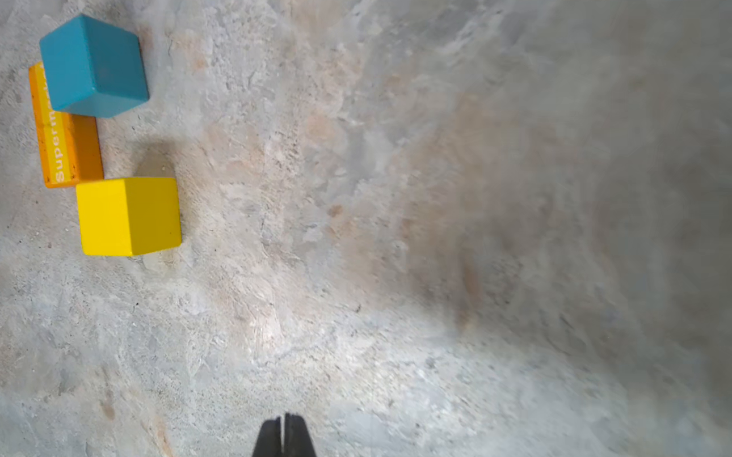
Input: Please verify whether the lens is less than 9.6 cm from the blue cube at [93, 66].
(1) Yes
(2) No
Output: (2) No
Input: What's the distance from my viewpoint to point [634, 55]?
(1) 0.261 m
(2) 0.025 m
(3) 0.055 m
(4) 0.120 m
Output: (4) 0.120 m
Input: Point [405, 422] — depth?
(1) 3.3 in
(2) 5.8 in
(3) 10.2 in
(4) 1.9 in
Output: (2) 5.8 in
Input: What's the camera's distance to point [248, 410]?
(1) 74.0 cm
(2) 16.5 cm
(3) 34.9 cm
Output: (2) 16.5 cm
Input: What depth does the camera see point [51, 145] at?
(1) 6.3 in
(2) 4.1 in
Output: (1) 6.3 in
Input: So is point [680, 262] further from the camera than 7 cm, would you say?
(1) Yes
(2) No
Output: (1) Yes
